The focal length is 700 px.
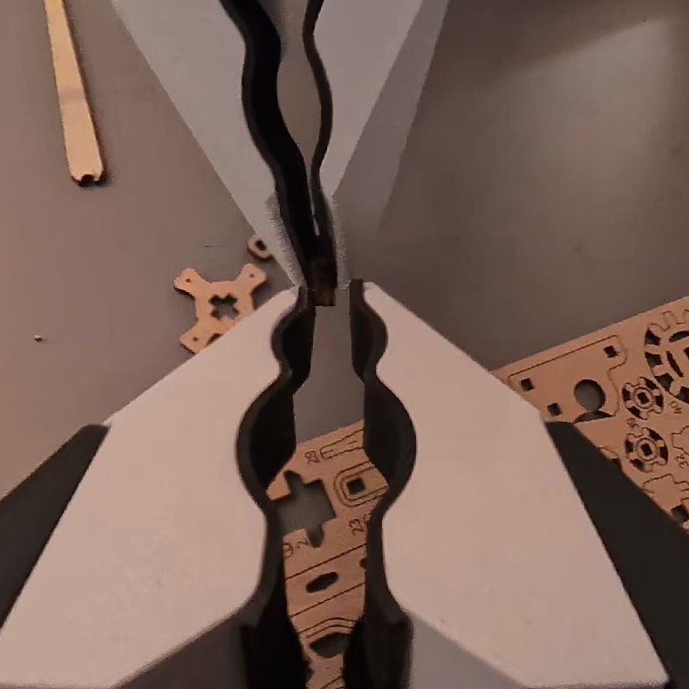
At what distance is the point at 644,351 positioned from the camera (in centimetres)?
20.5

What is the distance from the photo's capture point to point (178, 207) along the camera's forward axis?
0.639 ft

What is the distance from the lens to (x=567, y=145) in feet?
0.76

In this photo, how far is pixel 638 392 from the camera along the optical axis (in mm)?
199

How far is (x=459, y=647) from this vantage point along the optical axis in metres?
0.07

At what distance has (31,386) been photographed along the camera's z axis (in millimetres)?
169

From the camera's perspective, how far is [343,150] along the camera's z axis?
0.415ft
